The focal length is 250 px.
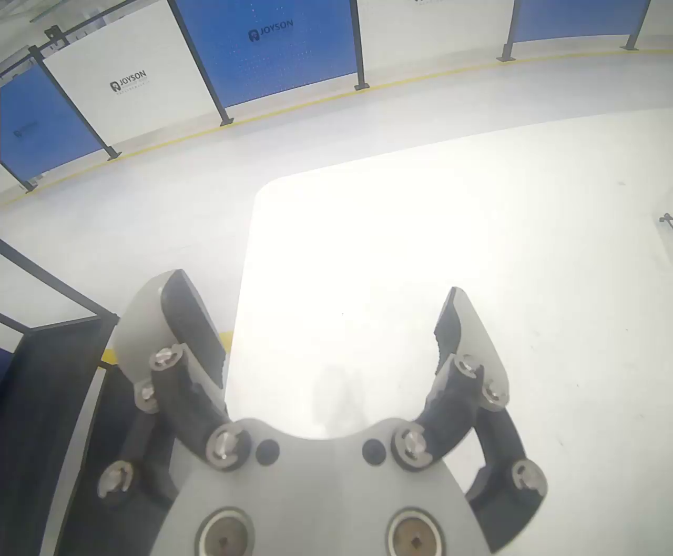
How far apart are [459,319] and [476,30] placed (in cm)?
336.5

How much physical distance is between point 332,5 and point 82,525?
345.1 cm

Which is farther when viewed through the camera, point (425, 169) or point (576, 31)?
point (576, 31)

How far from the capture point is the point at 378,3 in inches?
78.13

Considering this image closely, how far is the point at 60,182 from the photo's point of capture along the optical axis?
2.862 m

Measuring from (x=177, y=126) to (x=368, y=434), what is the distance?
11.892 ft

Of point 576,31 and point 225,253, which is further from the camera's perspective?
point 576,31

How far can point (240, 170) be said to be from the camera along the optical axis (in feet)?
6.569

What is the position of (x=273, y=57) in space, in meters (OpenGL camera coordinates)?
(-0.504, 2.062, -2.266)

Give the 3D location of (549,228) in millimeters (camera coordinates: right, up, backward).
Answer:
(264, 58, -286)

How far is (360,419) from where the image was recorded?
21.4 cm

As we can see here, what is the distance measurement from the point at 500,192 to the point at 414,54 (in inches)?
114.12

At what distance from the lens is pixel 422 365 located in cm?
22.9

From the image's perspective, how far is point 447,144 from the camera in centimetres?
42.1

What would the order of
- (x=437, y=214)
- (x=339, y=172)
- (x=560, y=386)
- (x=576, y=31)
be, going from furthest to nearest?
1. (x=576, y=31)
2. (x=339, y=172)
3. (x=437, y=214)
4. (x=560, y=386)

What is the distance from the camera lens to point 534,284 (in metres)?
0.251

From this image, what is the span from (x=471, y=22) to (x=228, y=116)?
99.45 inches

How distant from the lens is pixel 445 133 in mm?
1710

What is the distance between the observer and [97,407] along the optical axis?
0.877 metres

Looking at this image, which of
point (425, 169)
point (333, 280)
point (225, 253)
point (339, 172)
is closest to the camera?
point (333, 280)

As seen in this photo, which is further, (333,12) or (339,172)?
(333,12)

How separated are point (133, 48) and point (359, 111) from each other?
2177 millimetres

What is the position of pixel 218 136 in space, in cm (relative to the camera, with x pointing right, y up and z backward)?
(-110.5, 144.1, -251.4)
